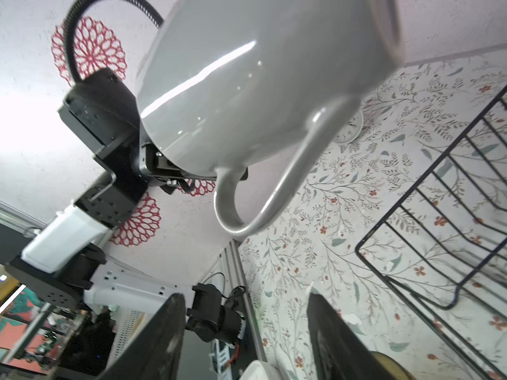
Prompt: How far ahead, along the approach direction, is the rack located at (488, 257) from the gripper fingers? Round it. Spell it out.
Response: Five inches.

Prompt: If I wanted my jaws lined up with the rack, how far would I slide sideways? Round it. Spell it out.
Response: Right: eleven inches.

